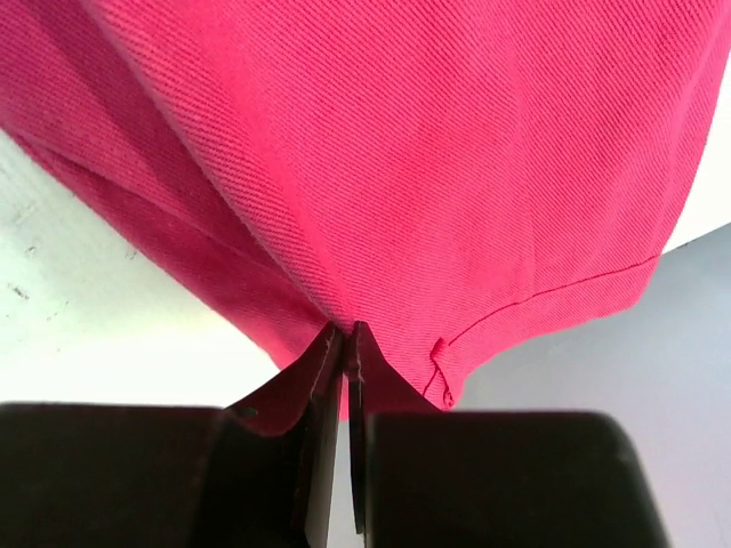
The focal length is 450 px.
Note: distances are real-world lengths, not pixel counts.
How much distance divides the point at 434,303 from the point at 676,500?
7.08 inches

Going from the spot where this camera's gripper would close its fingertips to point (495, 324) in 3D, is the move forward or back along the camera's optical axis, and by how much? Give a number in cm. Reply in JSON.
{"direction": "forward", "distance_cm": 6.7}

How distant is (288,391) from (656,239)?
19.4 centimetres

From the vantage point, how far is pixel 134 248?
0.485 ft

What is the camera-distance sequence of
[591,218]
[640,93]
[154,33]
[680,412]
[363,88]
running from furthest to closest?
1. [680,412]
2. [591,218]
3. [640,93]
4. [363,88]
5. [154,33]

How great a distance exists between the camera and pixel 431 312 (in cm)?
19.1

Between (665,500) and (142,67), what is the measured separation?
0.985 ft

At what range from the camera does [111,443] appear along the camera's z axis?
0.105 ft

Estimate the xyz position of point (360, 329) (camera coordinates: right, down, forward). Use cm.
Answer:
(-0.2, 1.4, 13.3)

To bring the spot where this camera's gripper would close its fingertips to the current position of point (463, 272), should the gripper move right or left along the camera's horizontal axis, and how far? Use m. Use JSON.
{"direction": "right", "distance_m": 0.047}

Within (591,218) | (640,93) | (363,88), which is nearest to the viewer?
(363,88)

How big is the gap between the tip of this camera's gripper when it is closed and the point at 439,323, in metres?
0.062

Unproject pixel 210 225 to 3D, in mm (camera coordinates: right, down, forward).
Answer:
(-50, -18, 145)

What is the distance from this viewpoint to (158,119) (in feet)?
0.396

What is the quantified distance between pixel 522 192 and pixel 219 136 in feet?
0.383

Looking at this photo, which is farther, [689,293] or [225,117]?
[689,293]

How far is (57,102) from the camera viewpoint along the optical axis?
110mm

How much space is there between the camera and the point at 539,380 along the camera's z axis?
0.954 feet

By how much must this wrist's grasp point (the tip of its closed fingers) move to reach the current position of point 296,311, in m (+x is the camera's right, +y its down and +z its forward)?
(-0.020, -0.005, 0.023)

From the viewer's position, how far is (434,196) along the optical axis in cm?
16.2

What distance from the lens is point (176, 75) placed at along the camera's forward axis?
0.334 feet

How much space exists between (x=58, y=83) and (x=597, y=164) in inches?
6.97

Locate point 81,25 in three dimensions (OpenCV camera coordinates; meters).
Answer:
(-0.066, -0.060, 0.103)

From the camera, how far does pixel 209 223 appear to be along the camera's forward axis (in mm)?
144

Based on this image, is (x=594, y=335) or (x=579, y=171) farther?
(x=594, y=335)

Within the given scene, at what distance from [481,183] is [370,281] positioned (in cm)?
5.5
